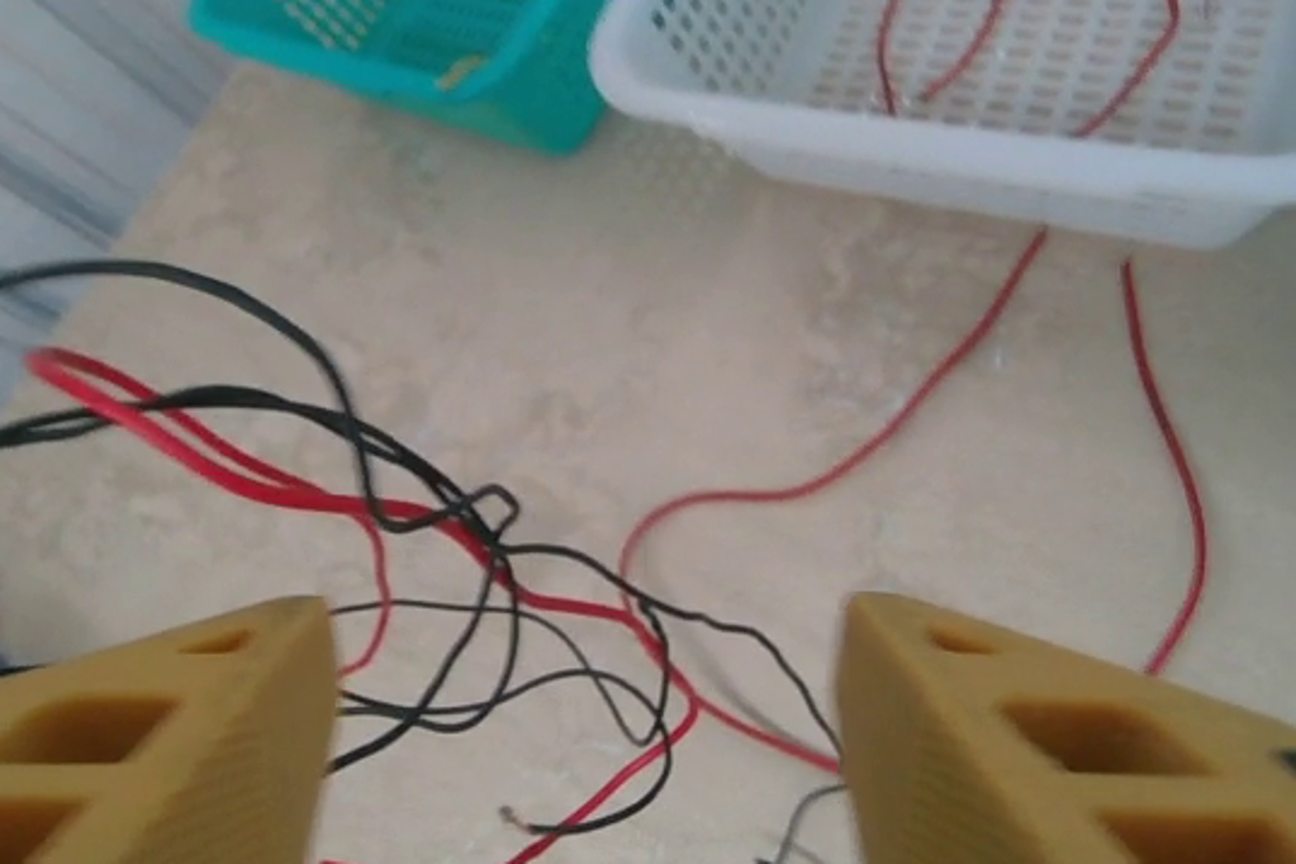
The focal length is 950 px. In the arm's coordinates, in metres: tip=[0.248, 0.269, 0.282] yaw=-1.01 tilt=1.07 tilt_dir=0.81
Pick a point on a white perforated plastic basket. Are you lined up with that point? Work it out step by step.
White perforated plastic basket: pixel (949, 158)
Spot straight below the gripper: (948, 804)
Offset right in the image ≈ 0.045 m
Offset up in the image ≈ 0.166 m
Image right, in the arm's axes = (cos(yaw), sin(yaw)) = (cos(-1.01), sin(-1.01)) = (0.532, -0.847)
Image up, in the arm's axes = (-sin(yaw), cos(yaw)) = (0.847, 0.532)
Move = offset right × image right + offset up × image up = 0.045 × (0.532, -0.847) + 0.166 × (0.847, 0.532) = (0.165, 0.050) m
New position = tip + move = (0.248, 0.269) + (0.165, 0.050) = (0.413, 0.319) m
Distance to move = √(0.165² + 0.050²) = 0.172 m
Lined up (within 0.02 m)? 0.172 ≥ 0.02, so no
